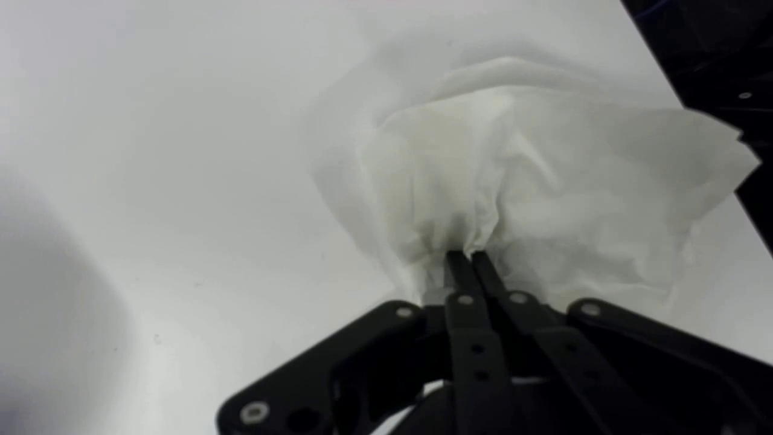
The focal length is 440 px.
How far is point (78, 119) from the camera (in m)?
0.163
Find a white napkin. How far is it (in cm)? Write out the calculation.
Location: (546, 176)
Opposite edges: (361, 168), (720, 200)
Size in pixels = √((720 − 361)² + (200 − 168)²) = 360 px
Real size ≈ 13.8 cm
Depth = focal length × real size / size in pixels = 440 × 13.8 / 360 = 16.9 cm
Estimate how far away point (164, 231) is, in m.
0.167
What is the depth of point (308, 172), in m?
0.168
